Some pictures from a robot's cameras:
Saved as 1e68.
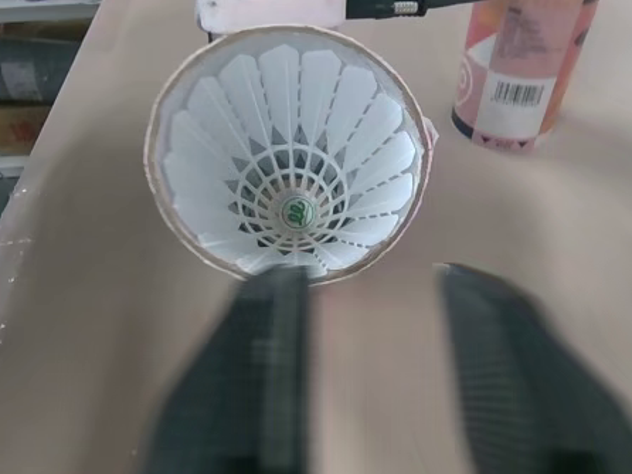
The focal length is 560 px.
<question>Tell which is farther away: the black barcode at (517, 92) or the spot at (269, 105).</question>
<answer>black barcode at (517, 92)</answer>
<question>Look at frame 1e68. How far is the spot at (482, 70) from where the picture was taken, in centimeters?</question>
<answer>31.5</answer>
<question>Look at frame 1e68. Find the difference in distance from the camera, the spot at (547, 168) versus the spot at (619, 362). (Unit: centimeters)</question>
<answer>9.1</answer>
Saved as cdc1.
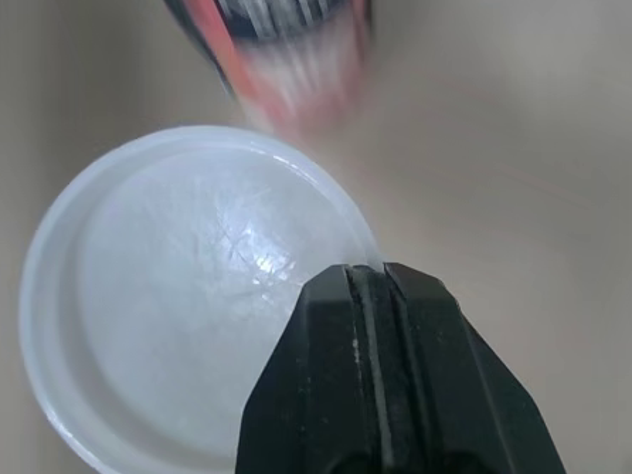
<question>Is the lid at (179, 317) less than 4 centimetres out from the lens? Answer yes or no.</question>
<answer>No.</answer>
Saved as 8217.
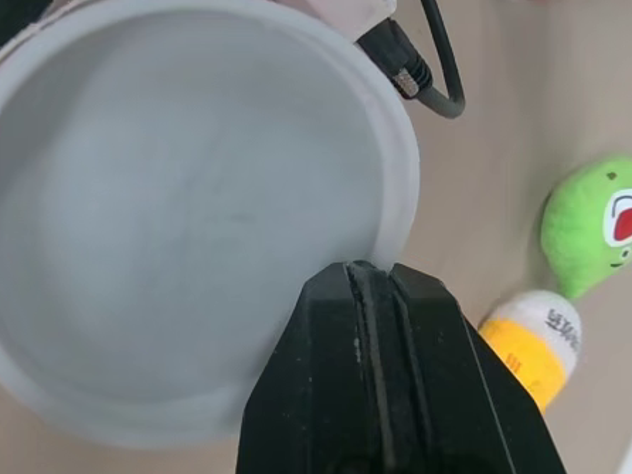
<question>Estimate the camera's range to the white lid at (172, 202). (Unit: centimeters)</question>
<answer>9.9</answer>
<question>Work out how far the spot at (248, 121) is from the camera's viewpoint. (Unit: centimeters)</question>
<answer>9.7</answer>
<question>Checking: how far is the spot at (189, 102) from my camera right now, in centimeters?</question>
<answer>9.3</answer>
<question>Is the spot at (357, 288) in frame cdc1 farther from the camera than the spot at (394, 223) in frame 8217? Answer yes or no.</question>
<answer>No.</answer>
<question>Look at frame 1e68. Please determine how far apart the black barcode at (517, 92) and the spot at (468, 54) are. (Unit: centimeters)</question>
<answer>3.8</answer>
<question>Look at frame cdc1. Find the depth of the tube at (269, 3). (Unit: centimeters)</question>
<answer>14.8</answer>
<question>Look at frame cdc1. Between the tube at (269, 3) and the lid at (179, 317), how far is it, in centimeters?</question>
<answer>8.9</answer>
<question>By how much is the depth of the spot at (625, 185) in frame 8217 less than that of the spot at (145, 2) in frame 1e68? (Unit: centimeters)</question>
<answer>13.6</answer>
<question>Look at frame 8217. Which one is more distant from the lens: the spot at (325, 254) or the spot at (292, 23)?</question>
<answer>spot at (325, 254)</answer>
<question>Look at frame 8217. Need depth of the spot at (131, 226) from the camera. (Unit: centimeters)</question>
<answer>9.6</answer>
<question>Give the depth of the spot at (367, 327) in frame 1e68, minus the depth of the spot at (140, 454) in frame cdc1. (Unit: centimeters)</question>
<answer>15.3</answer>
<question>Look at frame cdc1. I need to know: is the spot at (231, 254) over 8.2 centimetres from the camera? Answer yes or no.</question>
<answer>Yes.</answer>
